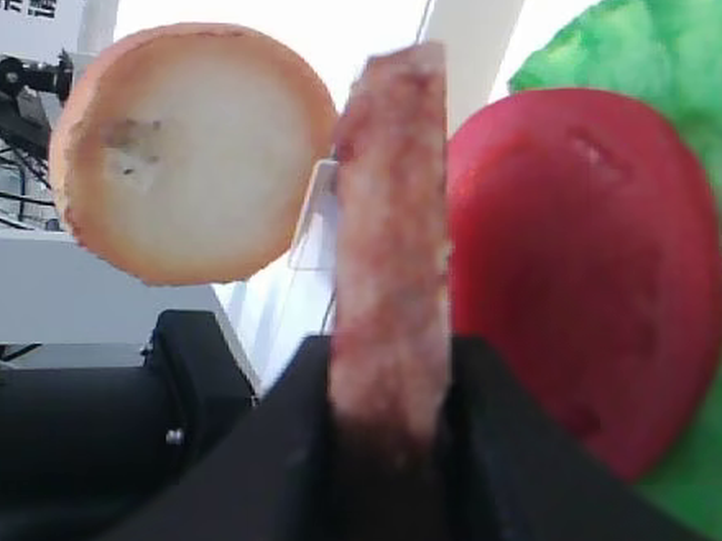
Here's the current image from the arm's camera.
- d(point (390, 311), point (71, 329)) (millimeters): 900
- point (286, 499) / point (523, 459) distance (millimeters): 25
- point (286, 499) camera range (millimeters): 76
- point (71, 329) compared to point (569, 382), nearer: point (569, 382)
